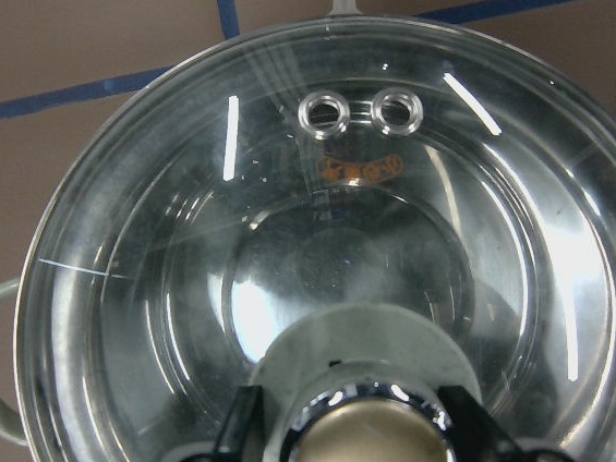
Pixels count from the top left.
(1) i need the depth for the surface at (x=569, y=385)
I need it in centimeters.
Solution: 21.4 cm
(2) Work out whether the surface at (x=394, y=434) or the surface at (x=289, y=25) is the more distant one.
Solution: the surface at (x=289, y=25)
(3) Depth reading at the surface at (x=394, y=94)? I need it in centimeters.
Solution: 19.1 cm
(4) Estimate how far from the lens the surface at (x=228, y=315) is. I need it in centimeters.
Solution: 24.4 cm
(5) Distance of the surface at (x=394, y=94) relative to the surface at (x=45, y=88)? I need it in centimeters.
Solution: 22.0 cm
